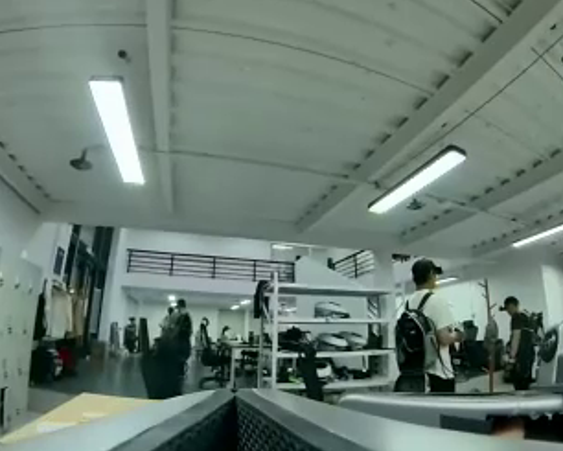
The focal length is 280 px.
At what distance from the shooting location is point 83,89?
1.629 meters

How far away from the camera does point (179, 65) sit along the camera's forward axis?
1623 millimetres

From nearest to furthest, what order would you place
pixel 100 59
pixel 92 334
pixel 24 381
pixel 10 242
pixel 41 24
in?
pixel 41 24
pixel 100 59
pixel 24 381
pixel 10 242
pixel 92 334

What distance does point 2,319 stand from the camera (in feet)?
5.572

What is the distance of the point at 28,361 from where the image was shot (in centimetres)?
205.6

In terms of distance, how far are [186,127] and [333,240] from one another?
286.9 cm

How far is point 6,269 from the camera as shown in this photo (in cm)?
180.5

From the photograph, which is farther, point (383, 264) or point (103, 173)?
point (383, 264)

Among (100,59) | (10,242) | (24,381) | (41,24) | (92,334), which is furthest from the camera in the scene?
(92,334)

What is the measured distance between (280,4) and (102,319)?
5.477 metres

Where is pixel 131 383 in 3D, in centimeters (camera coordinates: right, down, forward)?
(-229.7, 249.6, 354.4)

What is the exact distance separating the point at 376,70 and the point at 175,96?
54.90 inches

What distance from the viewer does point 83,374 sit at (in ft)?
11.515

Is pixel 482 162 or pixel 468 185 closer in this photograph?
pixel 482 162

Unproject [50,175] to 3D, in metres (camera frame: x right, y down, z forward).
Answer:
(-2.627, -0.651, 2.556)

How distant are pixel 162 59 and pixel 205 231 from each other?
256.4cm

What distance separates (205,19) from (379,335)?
4.195 meters

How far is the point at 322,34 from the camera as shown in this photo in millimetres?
1521

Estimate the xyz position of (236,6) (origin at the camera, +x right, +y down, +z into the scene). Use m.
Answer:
(-0.197, -1.199, 1.320)

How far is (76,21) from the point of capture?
116.3cm

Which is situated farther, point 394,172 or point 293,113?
point 394,172

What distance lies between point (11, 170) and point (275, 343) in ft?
11.707

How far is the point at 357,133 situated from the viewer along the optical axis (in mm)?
2374
